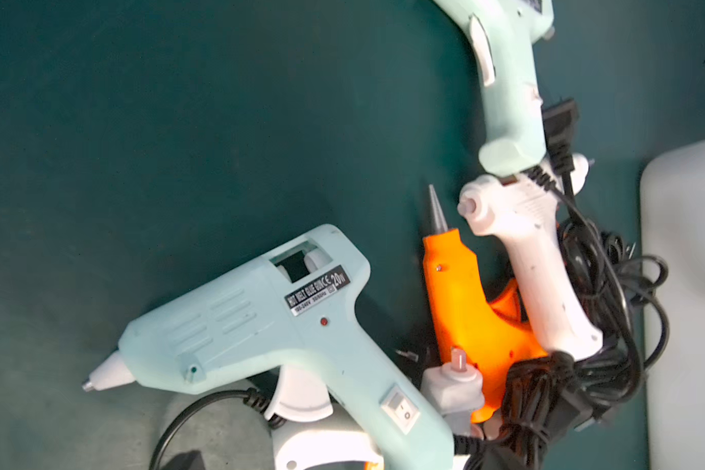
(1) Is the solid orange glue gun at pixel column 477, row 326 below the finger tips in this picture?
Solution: no
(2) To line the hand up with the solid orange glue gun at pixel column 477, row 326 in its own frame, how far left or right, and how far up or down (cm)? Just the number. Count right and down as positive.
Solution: (+6.9, +2.3)
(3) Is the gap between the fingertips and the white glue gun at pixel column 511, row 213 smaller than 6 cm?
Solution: no
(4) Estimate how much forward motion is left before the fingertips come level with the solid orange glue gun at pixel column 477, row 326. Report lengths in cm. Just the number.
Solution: 8.5
